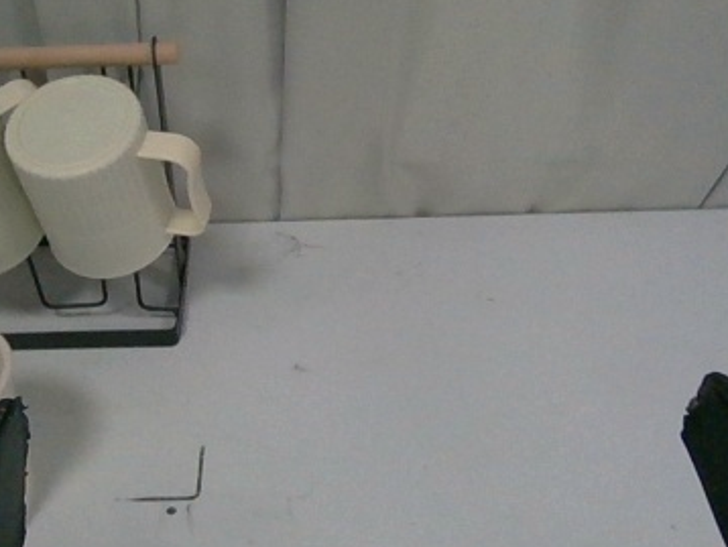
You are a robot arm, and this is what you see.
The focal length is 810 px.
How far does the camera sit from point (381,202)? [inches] Approximately 25 in.
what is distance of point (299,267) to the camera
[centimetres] Depth: 60 cm.
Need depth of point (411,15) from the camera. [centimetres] Around 54 cm.
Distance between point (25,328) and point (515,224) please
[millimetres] They're about 380 mm apart.
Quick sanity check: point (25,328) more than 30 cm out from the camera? Yes.
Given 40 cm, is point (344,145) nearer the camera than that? No.
